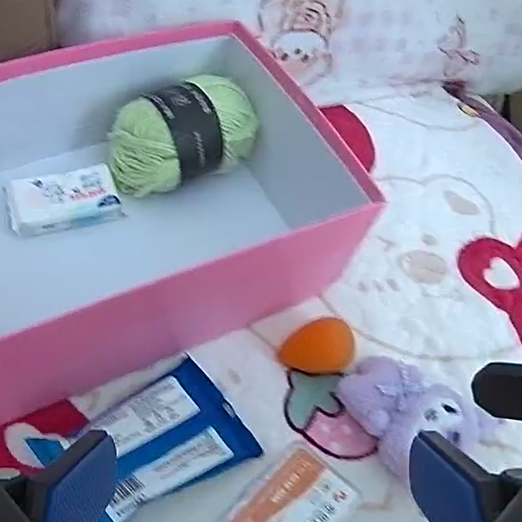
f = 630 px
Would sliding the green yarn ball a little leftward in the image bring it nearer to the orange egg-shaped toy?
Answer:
No.
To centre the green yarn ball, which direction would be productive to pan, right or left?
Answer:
Left.
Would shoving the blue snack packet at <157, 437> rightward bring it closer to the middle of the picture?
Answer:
Yes.
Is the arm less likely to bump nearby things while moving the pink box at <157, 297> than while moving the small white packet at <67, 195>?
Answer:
No.
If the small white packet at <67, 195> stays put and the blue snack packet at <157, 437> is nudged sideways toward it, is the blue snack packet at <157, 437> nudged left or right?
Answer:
Left.
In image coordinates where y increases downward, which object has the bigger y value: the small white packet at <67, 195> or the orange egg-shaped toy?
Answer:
The orange egg-shaped toy.
